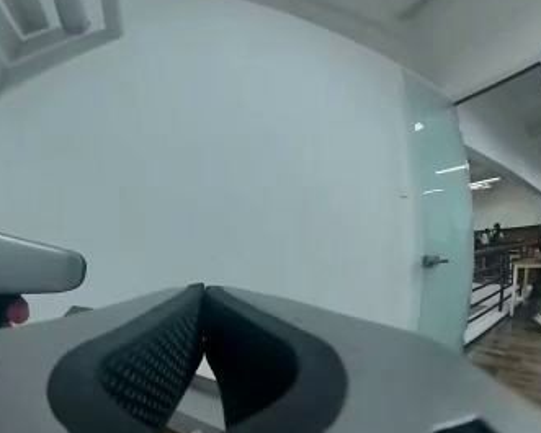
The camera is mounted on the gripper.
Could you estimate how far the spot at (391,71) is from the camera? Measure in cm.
approximately 182.1 cm
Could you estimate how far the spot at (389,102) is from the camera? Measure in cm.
approximately 174.7 cm
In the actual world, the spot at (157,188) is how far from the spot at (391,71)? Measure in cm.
approximately 203.7 cm
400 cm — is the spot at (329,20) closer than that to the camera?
yes
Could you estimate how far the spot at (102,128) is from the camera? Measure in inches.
approximately 33.7 in
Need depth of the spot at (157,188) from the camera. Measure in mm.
approximately 979 mm
